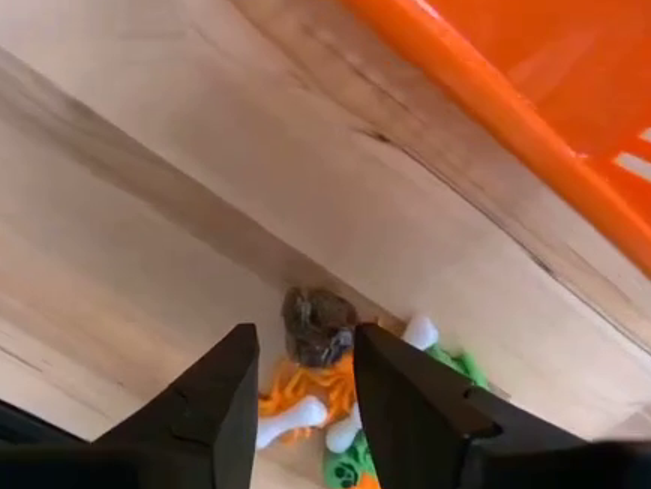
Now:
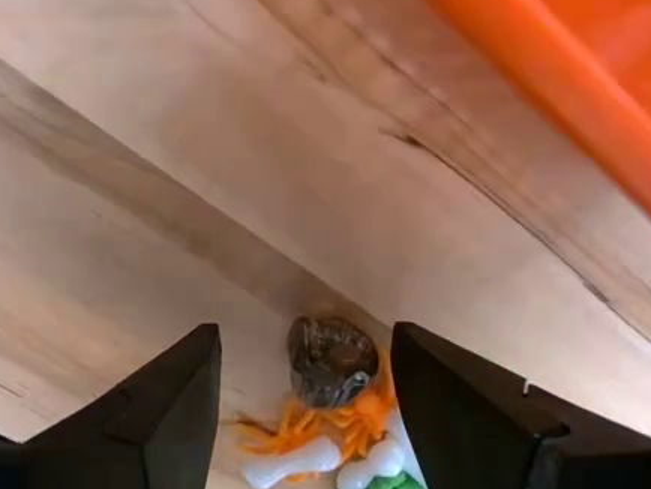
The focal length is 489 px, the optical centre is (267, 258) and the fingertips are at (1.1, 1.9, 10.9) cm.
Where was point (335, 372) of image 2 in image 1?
[323, 333]
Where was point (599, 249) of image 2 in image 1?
[542, 229]
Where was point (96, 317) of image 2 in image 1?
[113, 295]
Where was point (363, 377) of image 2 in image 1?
[347, 337]
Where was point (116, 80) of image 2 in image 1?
[137, 91]
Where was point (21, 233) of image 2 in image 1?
[51, 223]
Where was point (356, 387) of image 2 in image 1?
[341, 346]
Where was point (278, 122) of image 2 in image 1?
[270, 123]
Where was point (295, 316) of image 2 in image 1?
[287, 289]
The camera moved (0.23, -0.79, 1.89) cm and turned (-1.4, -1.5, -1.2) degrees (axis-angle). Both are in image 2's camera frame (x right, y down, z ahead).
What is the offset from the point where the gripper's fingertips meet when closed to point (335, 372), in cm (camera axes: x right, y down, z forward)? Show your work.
Same point in image 1: (323, 333)
Lens distortion: small
Without the rotation = (323, 333) rotated by (1.4, 1.5, 1.2) degrees = (334, 322)
Disparity in y = 322 - 372 = -50 px
Pixels from centre = 322 - 258 = 64 px
Depth = (focal length * move down - pixels from centre * move ahead) / disparity = (489 * (-0.79) - 64 * 1.89) / (-50) = (-386.31 - 120.96) / (-50) = -507.27 / (-50) = 10.1 cm
Right of the camera = (x - centre x) * depth / focal length = (335 - 267) * 10.1 / 489 = 1.4 cm
Down from the camera = (y - centre y) * depth / focal length = (372 - 258) * 10.1 / 489 = 2.4 cm
From the fingertips = (right, down, depth) - fingertips = (1.4, 2.4, 10.1) - (1.1, 1.9, 10.9) = (0.3, 0.5, -0.8) cm
Would closing now pinch that exact spot? yes
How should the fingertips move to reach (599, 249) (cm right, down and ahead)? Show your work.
Same point in image 1: (542, 229)
Lens distortion: small
Without the rotation = (542, 229) rotated by (1.4, 1.5, 1.2) degrees = (560, 222)
Disparity in x = 560 - 599 = -39 px
Pixels from centre = 560 - 267 = 293 px
Depth = (focal length * move right - pixels from centre * move ahead) / disparity = (489 * 0.23 - 293 * 1.89) / (-39) = (112.47 - 553.77) / (-39) = -441.3 / (-39) = 11.3 cm
Right of the camera = (x - centre x) * depth / focal length = (599 - 267) * 11.3 / 489 = 7.7 cm
Down from the camera = (y - centre y) * depth / focal length = (249 - 258) * 11.3 / 489 = -0.2 cm
From the fingertips = (right, down, depth) - fingertips = (7.7, -0.2, 11.3) - (1.1, 1.9, 10.9) = (6.6, -2.1, 0.4) cm
Would closing now pinch that exact spot? no
